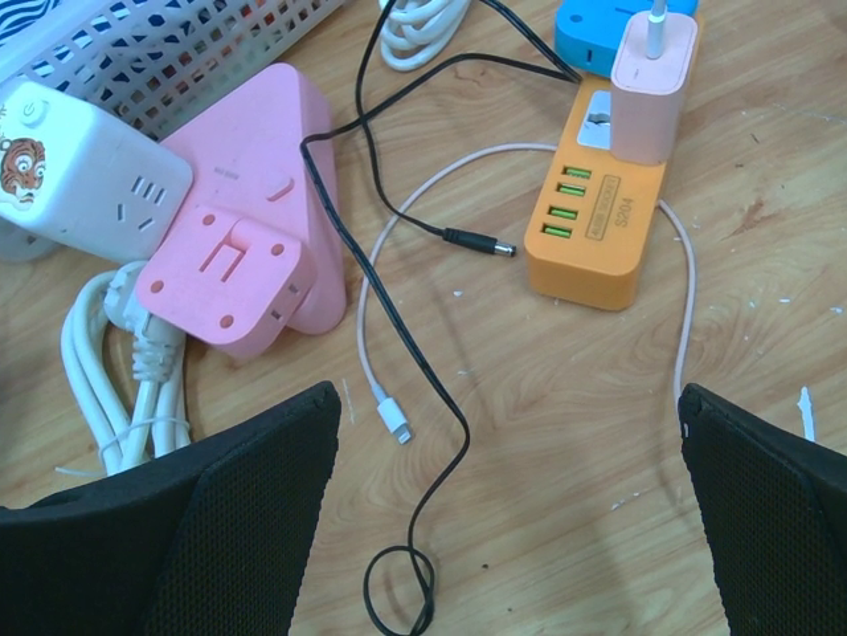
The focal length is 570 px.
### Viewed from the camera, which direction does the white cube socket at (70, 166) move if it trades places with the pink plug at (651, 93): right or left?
Right.

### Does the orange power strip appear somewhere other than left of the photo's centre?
Yes.

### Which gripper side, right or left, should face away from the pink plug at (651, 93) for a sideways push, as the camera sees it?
Left.

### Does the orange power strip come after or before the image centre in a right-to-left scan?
Before.

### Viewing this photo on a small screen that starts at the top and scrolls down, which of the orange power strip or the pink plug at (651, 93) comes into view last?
The orange power strip.

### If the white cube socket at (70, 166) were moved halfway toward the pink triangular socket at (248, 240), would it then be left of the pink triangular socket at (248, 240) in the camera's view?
Yes.

